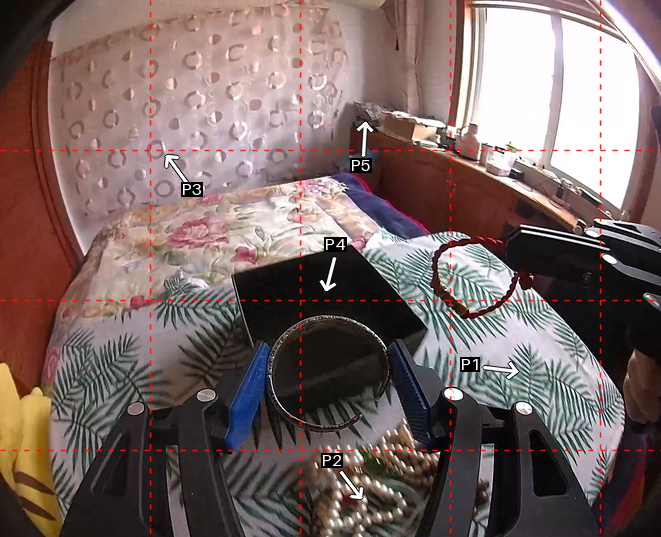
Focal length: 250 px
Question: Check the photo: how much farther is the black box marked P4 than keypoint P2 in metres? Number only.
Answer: 0.145

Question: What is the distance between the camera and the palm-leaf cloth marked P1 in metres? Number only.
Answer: 0.210

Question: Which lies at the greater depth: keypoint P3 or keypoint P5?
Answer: keypoint P5

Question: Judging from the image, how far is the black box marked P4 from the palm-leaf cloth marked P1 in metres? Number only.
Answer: 0.234

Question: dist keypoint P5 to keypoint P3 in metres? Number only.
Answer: 1.578

